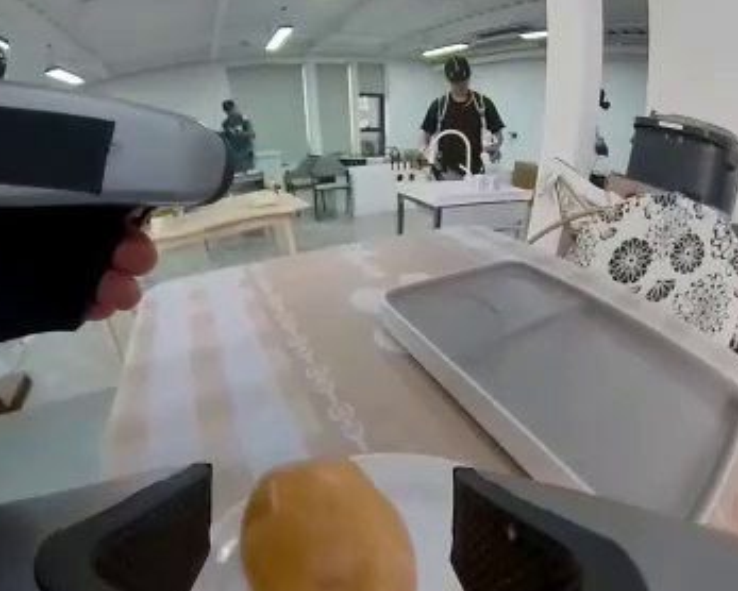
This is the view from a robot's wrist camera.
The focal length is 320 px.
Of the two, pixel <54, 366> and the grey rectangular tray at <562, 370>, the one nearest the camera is the grey rectangular tray at <562, 370>.
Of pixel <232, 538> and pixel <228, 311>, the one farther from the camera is pixel <228, 311>.
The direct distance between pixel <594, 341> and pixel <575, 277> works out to 0.180 m.
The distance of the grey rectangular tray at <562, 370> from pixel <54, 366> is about 2.564 m.
